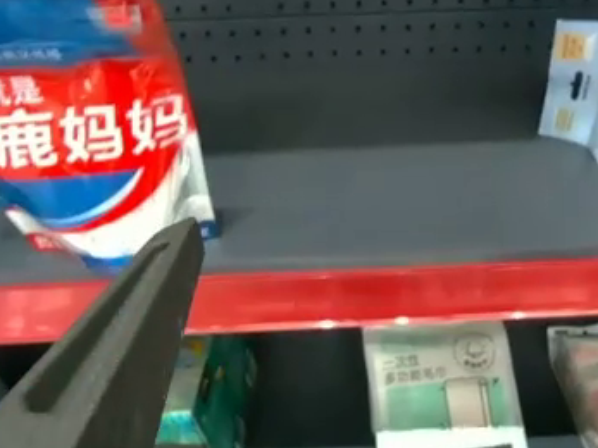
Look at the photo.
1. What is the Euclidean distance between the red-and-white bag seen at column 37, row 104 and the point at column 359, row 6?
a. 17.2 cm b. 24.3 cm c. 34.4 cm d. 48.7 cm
c.
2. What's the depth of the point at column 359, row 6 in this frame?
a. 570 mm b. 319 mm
a.
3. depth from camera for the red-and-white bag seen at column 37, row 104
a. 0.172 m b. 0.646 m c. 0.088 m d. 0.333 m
d.
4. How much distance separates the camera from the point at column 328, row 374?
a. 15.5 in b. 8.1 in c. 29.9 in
c.
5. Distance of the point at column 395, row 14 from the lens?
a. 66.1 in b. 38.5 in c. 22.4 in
c.
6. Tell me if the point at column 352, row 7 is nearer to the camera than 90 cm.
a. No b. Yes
b.
